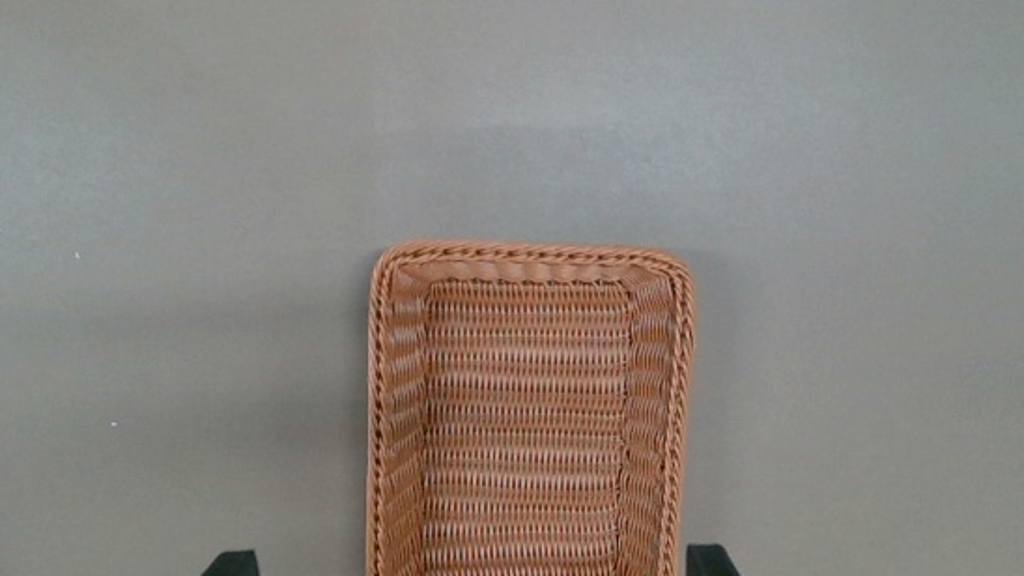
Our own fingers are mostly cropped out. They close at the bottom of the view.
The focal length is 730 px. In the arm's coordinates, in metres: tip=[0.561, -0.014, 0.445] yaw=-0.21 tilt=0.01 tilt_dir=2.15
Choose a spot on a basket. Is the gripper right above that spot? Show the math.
Basket: pixel (527, 367)
Going straight down, the gripper lands at: (508, 312)
Offset right in the image ≈ 0.015 m
Offset up in the image ≈ -0.047 m
Image right, in the arm's axes = (cos(yaw), sin(yaw)) = (cos(-0.21), sin(-0.21)) = (0.978, -0.208)
Image up, in the arm's axes = (-sin(yaw), cos(yaw)) = (0.208, 0.978)
Move = offset right × image right + offset up × image up = 0.015 × (0.978, -0.208) + (-0.047) × (0.208, 0.978) = (0.005, -0.049) m
Target = tip + move = (0.561, -0.014) + (0.005, -0.049) = (0.566, -0.063) m
Length of the move = √(0.005² + (-0.049)²) = 0.049 m
Lined up (within 0.02 m)? 0.049 ≥ 0.02, so no
